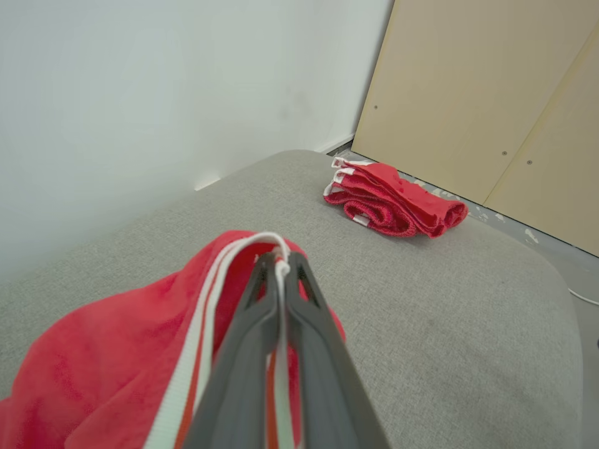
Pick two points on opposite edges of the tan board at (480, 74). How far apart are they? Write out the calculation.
Real size ≈ 57.9 cm
Edge pixels: (386, 36), (546, 102)
Size in the image = √((546 - 386)² + (102 - 36)²) = 173 px
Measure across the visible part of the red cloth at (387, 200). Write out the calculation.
Real size ≈ 14.3 cm
Edge pixels: (335, 174), (445, 230)
Size in the image = √((445 - 335)² + (230 - 174)²) = 123 px
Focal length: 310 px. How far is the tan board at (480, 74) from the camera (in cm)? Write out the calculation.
Distance from the camera = focal length × real size / size in the image = 310 × 57.9 / 173 = 103.8 cm
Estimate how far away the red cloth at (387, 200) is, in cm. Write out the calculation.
Distance from the camera = focal length × real size / size in the image = 310 × 14.3 / 123 = 36.0 cm
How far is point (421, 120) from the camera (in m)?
1.187
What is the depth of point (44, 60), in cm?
39.9
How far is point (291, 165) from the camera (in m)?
0.516
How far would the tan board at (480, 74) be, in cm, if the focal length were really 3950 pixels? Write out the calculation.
Distance from the camera = focal length × real size / size in the image = 3950 × 57.9 / 173 = 1322.0 cm
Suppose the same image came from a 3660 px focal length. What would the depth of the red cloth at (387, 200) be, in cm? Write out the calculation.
Distance from the camera = focal length × real size / size in the image = 3660 × 14.3 / 123 = 425.5 cm
